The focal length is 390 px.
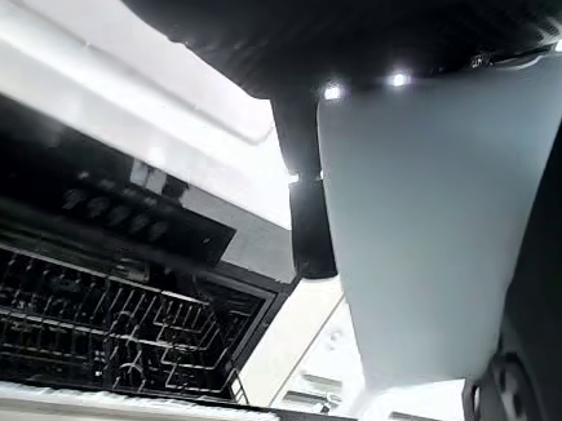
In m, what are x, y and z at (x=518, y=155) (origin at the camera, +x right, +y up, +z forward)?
(0.044, 0.010, 0.071)

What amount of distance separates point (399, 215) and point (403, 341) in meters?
0.033

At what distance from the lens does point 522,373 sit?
7.3 cm

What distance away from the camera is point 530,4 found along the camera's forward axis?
5.5 cm

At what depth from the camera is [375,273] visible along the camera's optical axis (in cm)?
8.9

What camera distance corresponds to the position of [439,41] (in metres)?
0.060

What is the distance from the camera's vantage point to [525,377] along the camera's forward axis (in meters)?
0.073

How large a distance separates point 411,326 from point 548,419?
3.0cm

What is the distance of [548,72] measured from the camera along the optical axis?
6.6 cm

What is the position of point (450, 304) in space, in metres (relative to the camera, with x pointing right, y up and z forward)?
(0.037, -0.021, 0.086)

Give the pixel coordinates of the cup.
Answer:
(437,226)

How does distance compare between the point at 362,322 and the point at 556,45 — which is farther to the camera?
the point at 362,322

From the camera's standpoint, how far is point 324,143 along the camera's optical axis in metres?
0.078

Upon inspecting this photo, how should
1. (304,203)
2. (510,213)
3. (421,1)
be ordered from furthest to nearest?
1. (304,203)
2. (510,213)
3. (421,1)

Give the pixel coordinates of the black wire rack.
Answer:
[25, 292]

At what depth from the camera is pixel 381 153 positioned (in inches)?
2.99

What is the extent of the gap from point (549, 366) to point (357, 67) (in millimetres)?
62

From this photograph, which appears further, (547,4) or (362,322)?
(362,322)
